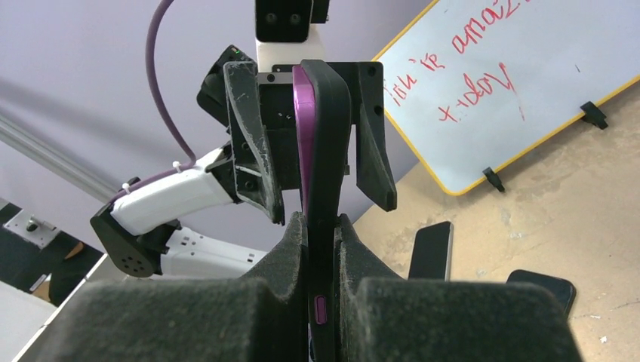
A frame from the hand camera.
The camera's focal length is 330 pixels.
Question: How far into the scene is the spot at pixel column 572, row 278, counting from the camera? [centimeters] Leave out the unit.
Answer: 35.2

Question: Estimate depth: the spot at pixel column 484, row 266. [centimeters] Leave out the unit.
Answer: 44.4

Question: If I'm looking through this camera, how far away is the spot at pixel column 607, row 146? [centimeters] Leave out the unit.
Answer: 41.6

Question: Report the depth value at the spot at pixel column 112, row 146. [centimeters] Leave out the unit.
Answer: 70.6

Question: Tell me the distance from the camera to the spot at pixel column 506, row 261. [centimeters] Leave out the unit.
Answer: 42.5

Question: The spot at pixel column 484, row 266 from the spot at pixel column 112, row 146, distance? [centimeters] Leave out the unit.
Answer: 75.5

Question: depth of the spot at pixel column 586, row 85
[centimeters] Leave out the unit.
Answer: 44.2

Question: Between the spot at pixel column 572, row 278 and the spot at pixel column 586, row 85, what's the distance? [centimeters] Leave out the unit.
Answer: 26.9

